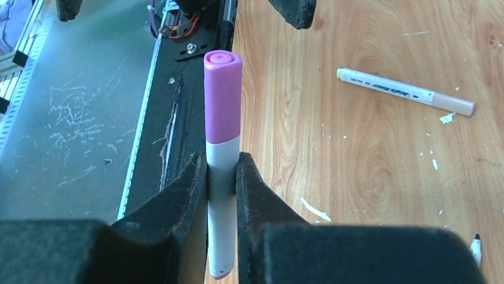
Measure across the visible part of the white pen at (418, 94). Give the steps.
Actual size ≈ 12.2 cm
Edge pixels: (337, 71), (473, 110)
Apparent size = √((473 - 337)² + (110 - 71)²) = 141 px
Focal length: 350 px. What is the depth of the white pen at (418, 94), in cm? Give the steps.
Distance = focal length × actual size / apparent size = 350 × 12.2 / 141 = 30.3 cm
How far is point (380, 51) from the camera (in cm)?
35.1
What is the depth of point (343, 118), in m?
0.339
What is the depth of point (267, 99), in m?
0.394
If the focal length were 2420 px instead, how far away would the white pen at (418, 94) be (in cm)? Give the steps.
Distance = focal length × actual size / apparent size = 2420 × 12.2 / 141 = 209.4 cm
